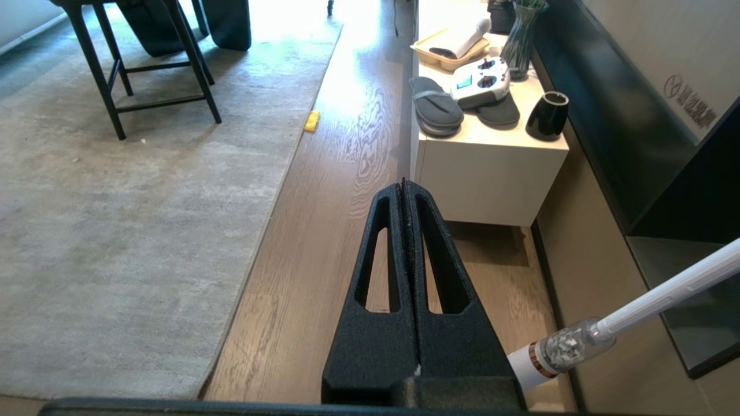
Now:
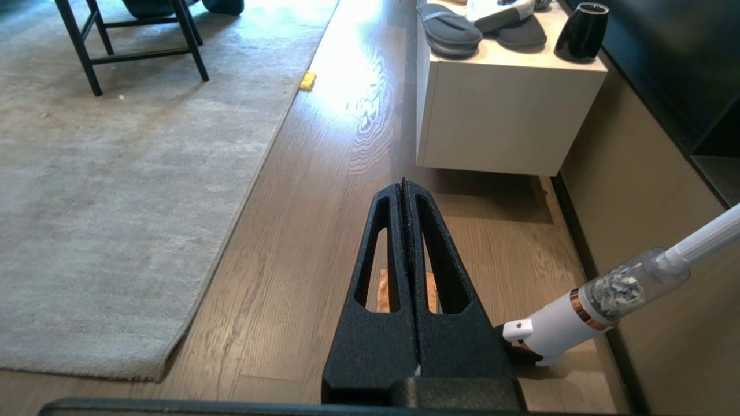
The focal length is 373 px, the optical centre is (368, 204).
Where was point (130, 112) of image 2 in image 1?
[152, 156]
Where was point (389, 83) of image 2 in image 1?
[387, 124]
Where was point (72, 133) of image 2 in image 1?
[101, 178]
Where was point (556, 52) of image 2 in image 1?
[527, 128]
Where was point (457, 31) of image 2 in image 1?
[442, 113]
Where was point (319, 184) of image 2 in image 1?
[323, 228]
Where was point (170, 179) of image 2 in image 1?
[191, 224]
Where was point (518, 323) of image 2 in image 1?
hidden
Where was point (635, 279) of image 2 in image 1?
[575, 342]
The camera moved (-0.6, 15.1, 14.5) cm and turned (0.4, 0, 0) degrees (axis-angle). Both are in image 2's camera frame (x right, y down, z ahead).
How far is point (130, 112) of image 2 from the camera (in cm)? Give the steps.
In image 1: (152, 156)
Lens distortion: small
Corrected for the turn = (152, 156) rotated by (-0.4, 0, 0) degrees = (152, 159)
Parallax in y = 159 − 112 = 47 px
Pixels from centre = 159 − 204 = -45 px
Depth = (focal length × move down − pixels from centre × move ahead) / parallax = (373 × 15.1 − (-45) × 14.5) / 47 = (5632.3 − (-652.5)) / 47 = 6284.8 / 47 = 133.7 cm
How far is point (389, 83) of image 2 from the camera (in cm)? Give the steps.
In image 1: (387, 124)
Lens distortion: small
Corrected for the turn = (387, 124) rotated by (-0.4, 0, 0) degrees = (387, 127)
Parallax in y = 127 − 83 = 44 px
Pixels from centre = 127 − 204 = -77 px
Depth = (focal length × move down − pixels from centre × move ahead) / parallax = (373 × 15.1 − (-77) × 14.5) / 44 = (5632.3 − (-1116.5)) / 44 = 6748.8 / 44 = 153.4 cm
